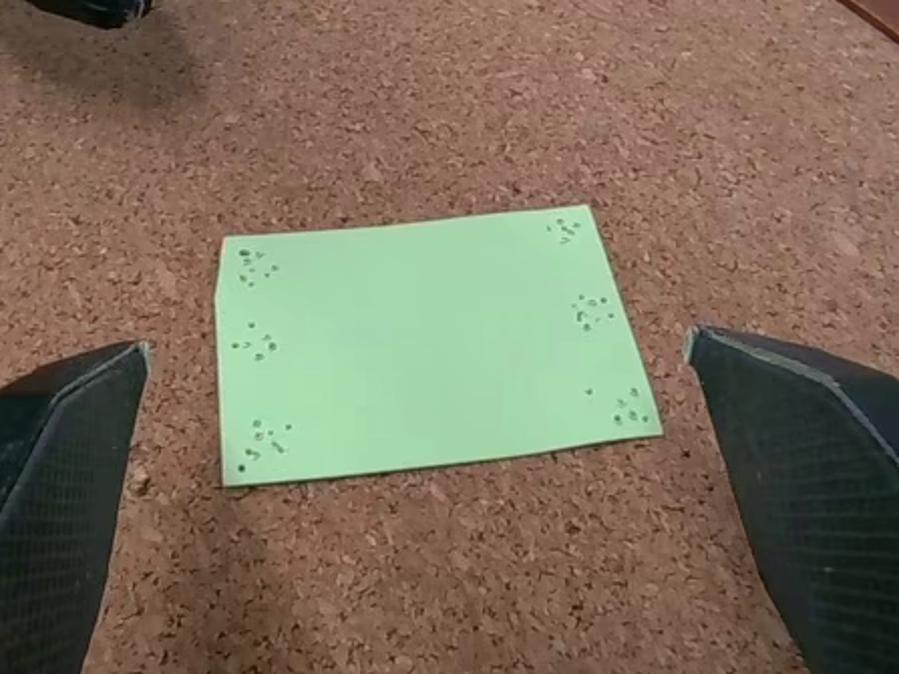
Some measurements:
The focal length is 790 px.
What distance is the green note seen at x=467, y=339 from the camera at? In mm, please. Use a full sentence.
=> The camera sees the green note seen at x=467, y=339 at a depth of 142mm.
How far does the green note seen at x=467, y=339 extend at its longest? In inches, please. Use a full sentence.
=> The length of the green note seen at x=467, y=339 is about 2.9in.
